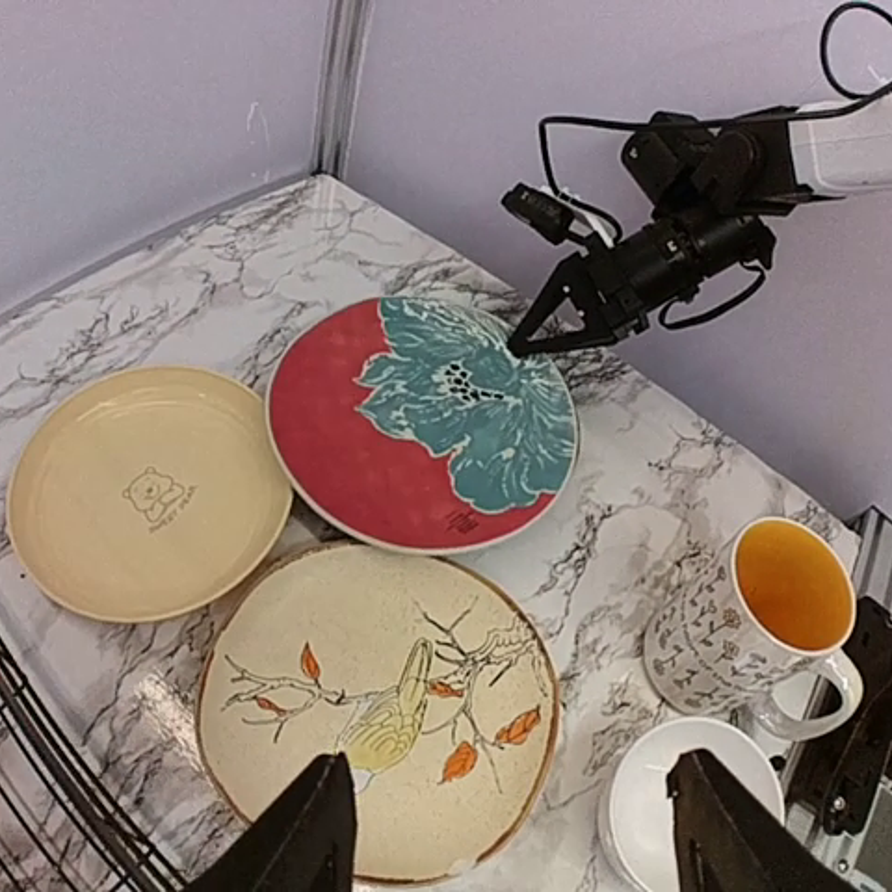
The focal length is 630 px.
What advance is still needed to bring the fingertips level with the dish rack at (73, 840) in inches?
2.7 inches.

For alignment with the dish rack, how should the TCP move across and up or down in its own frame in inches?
9.2 inches to the left and 7.7 inches down.

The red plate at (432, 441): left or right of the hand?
Left.

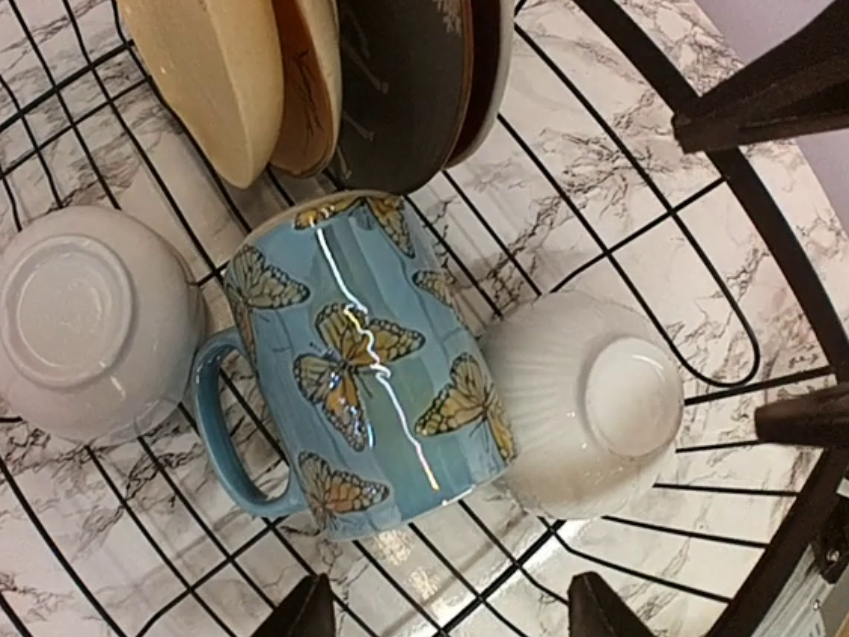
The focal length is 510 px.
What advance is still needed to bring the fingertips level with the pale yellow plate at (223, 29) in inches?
2.7 inches.

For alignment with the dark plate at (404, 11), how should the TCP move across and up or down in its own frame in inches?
0.6 inches to the left and 4.9 inches up.

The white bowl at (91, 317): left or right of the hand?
Left.

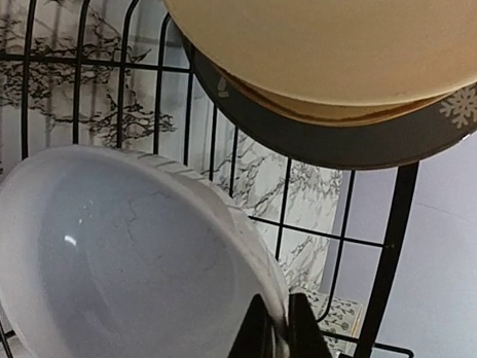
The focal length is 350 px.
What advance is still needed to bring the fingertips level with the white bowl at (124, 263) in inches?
1.2 inches.

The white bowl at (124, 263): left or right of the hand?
Left.

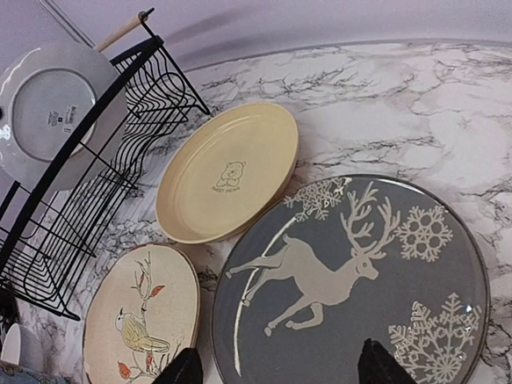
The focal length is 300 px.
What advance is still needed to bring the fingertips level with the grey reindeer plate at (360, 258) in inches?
4.8 inches.

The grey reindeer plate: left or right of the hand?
Right.

